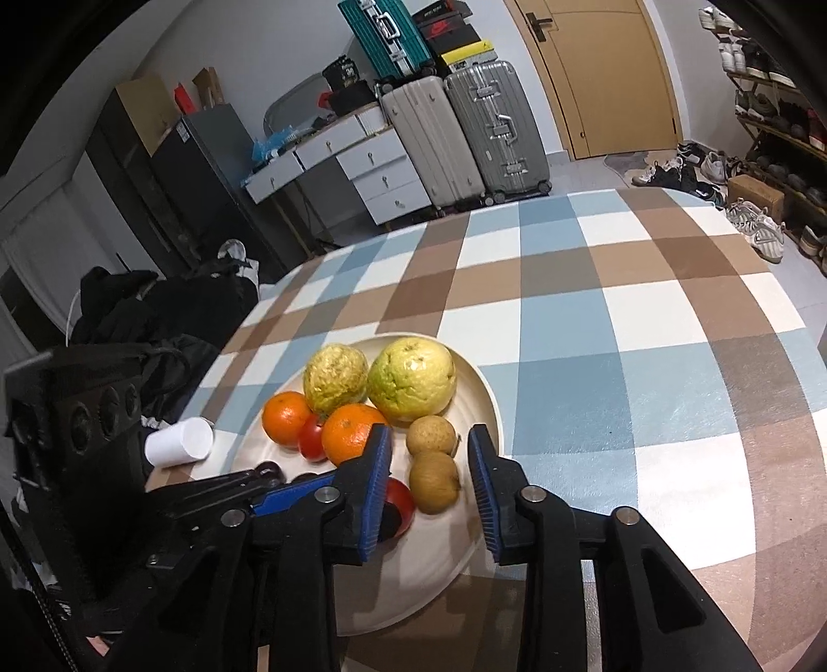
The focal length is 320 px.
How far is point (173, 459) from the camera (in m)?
0.263
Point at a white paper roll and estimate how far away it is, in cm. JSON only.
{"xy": [185, 442], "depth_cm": 24.5}
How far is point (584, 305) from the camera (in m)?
0.206
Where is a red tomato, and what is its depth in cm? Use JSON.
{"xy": [311, 448], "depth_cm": 18.9}
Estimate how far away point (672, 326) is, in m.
0.161
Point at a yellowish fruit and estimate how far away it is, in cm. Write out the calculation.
Location: (434, 477)
Opposite edges: (408, 486), (459, 478)
Span in pixels = √((459 - 408)² + (486 - 478)²) = 52 px
Real span ≈ 2.4 cm
Depth = focal length × real span / span in pixels = 320 × 2.4 / 52 = 14.8 cm
